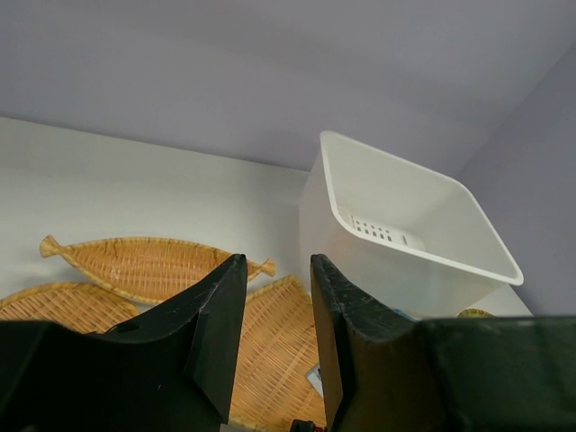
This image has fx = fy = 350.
Question: Depth estimate for the bin located at (405,225), please.
(A) 78 centimetres
(B) 53 centimetres
Answer: A

Question: Along the viewing direction, how far away is the fan-shaped plate located at (274,351)?
(A) 47 centimetres
(B) 28 centimetres
Answer: A

Question: The fan-shaped plate located at (274,351) and the bin located at (405,225): distance?
(A) 29 centimetres
(B) 45 centimetres
(C) 70 centimetres
Answer: B

Question: What depth does the camera see point (453,49) at?
(A) 72 centimetres
(B) 156 centimetres
Answer: A

Question: Depth estimate for point (196,25), please.
(A) 40 centimetres
(B) 29 centimetres
(C) 57 centimetres
Answer: C

Question: Need depth of point (393,17) from the camera.
(A) 64 centimetres
(B) 111 centimetres
Answer: A

Question: What's the distance to point (135,260) from the camera position?
(A) 47 centimetres
(B) 85 centimetres
Answer: A

Question: the depth at point (551,43)?
(A) 77 centimetres
(B) 22 centimetres
(C) 41 centimetres
(D) 146 centimetres
Answer: A

